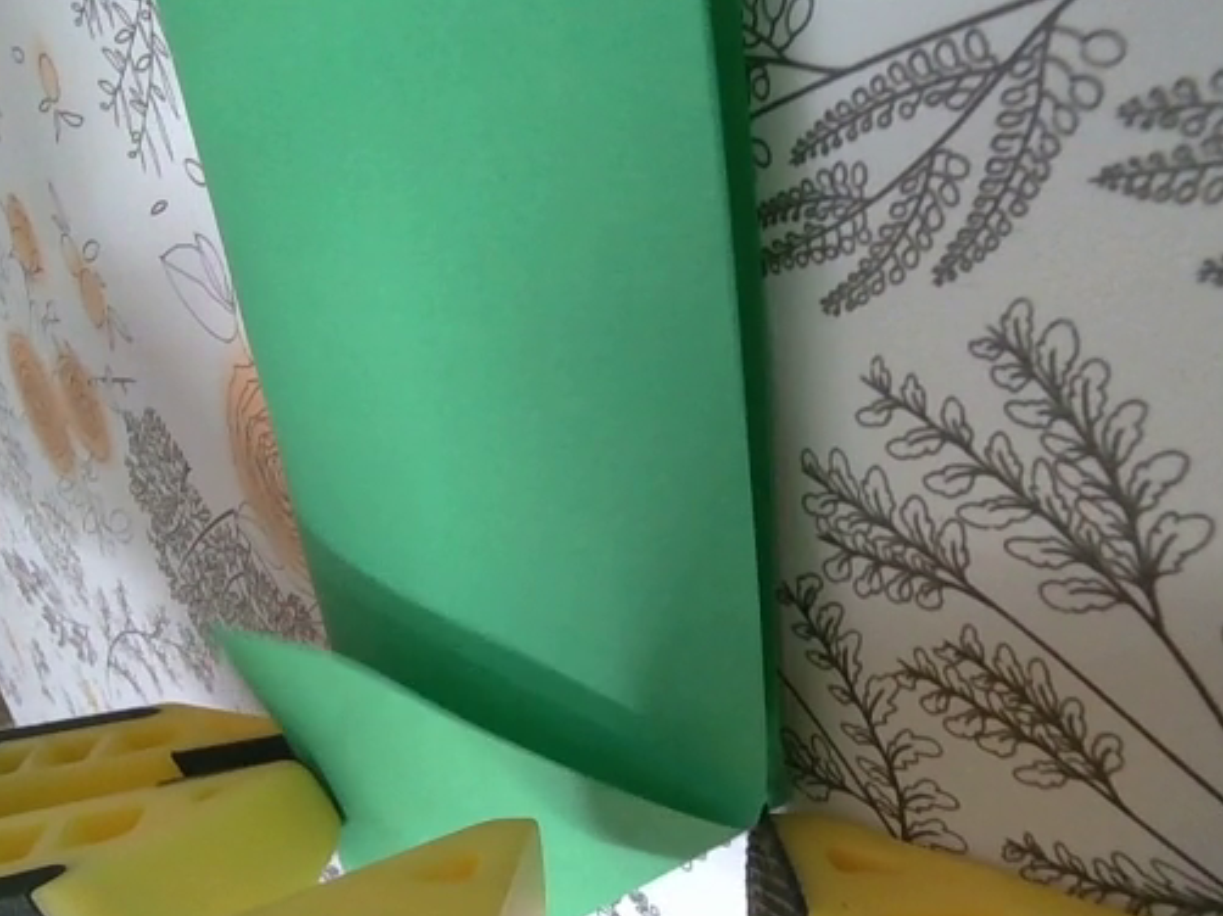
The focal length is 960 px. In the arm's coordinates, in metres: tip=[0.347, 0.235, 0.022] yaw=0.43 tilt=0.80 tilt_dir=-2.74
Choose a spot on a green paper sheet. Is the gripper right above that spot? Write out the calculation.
Green paper sheet: at (468, 118)
Spot straight below the gripper: (686, 830)
Error right in the image ≈ -0.026 m
Error up in the image ≈ 0.067 m
Image right, in the arm's axes = (cos(yaw), sin(yaw)) = (cos(0.43), sin(0.43)) = (0.909, 0.417)
Image up, in the arm's axes = (-sin(yaw), cos(yaw)) = (-0.417, 0.909)
Move = error right × image right + error up × image up = -0.026 × (0.909, 0.417) + 0.067 × (-0.417, 0.909) = (-0.052, 0.050) m
New position = tip + move = (0.347, 0.235) + (-0.052, 0.050) = (0.295, 0.285) m
Distance to move = √((-0.052)² + 0.050²) = 0.072 m
Lined up (within 0.02 m)? 0.072 ≥ 0.02, so no
